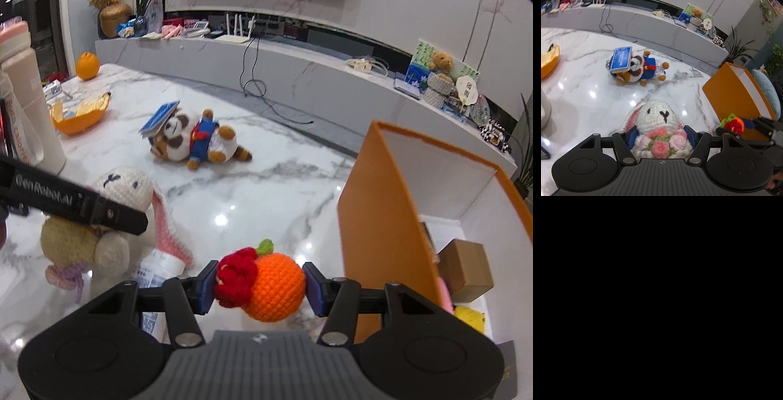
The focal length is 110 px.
1. Report the depth value at the blue sailor suit at 649,73. Tell me briefly.
Close to 24.1 centimeters.
2. Report the depth value at the crocheted white bunny at 657,117. Tell me briefly.
Close to 11.7 centimeters.
3. Report the depth value at the spot at 707,84. Tell me briefly.
Close to 31.5 centimeters.
4. Report the depth value at the spot at 670,34. Tell me briefly.
Close to 108.9 centimeters.
5. Report the depth value at the marble table at 586,105. Tell me briefly.
Close to 18.0 centimeters.
